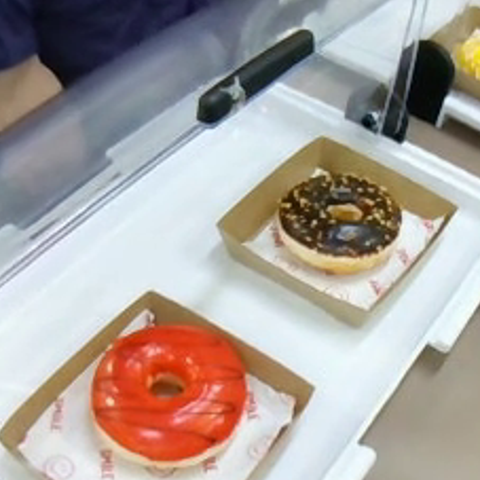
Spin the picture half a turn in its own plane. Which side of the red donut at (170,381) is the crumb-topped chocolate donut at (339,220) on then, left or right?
left

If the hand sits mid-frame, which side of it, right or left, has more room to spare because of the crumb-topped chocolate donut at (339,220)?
left

